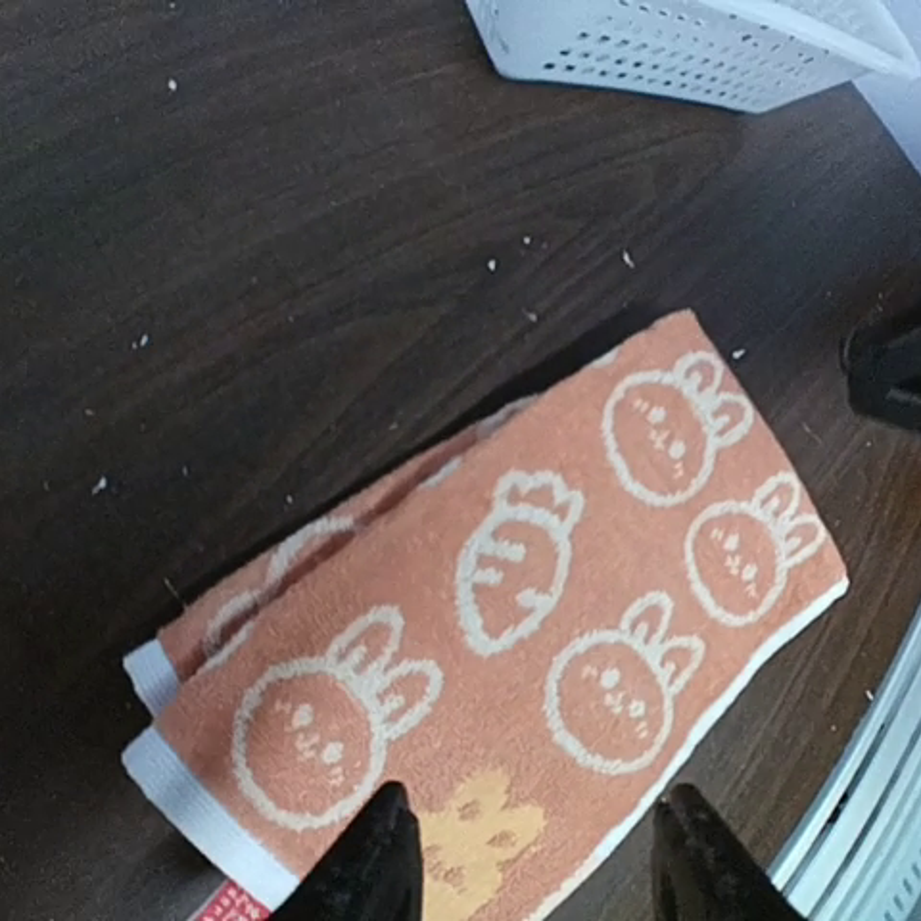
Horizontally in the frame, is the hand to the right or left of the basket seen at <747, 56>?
left
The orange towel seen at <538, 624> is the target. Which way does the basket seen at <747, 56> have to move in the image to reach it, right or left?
left
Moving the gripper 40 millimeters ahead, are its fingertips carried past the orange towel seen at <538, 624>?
no
